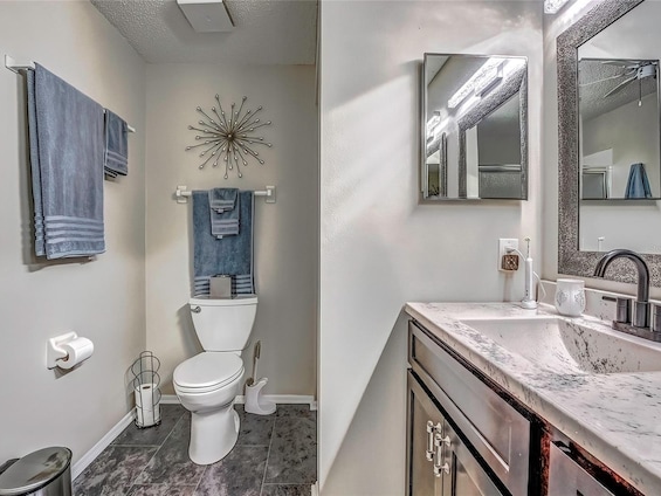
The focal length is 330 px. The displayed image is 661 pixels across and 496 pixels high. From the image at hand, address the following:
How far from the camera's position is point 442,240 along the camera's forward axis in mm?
1364

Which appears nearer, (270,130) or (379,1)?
(379,1)

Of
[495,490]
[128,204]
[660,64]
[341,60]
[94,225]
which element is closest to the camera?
[495,490]

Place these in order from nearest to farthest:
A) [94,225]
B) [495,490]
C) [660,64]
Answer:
[495,490] < [660,64] < [94,225]

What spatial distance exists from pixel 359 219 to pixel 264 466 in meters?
1.35

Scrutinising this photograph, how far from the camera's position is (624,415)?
498mm

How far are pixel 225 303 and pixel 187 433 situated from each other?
31.0 inches

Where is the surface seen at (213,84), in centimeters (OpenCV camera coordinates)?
(-82, -114, 224)

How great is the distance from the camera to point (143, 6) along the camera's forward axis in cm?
169

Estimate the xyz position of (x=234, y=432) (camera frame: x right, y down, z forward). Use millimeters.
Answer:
(-548, 1045, 1821)

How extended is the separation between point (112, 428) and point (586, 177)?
2.61m

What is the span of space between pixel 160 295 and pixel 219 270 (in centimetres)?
48

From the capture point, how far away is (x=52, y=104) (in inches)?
51.4

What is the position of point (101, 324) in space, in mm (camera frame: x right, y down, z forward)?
(-1257, 418, 1721)

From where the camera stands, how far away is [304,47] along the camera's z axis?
6.80 feet

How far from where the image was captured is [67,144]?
1395mm

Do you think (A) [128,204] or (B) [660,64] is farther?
(A) [128,204]

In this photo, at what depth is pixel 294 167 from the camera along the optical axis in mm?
2279

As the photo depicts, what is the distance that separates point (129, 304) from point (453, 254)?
192cm

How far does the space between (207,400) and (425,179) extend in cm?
145

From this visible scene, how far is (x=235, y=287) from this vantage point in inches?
85.8

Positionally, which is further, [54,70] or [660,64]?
[54,70]

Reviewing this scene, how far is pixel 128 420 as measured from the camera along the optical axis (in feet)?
6.46
